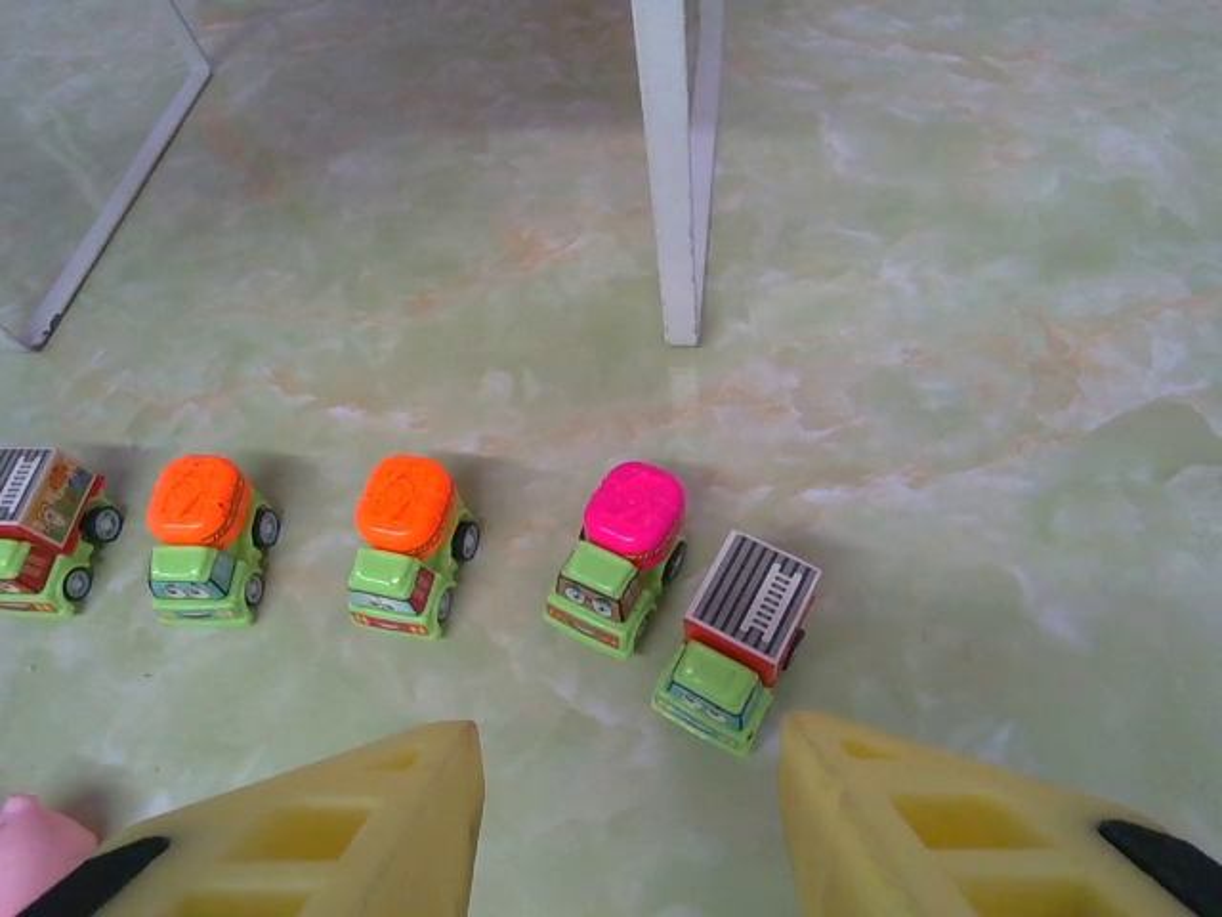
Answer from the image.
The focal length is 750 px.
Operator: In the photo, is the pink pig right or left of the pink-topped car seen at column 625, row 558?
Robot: Left.
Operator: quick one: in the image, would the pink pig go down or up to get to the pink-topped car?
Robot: Up.
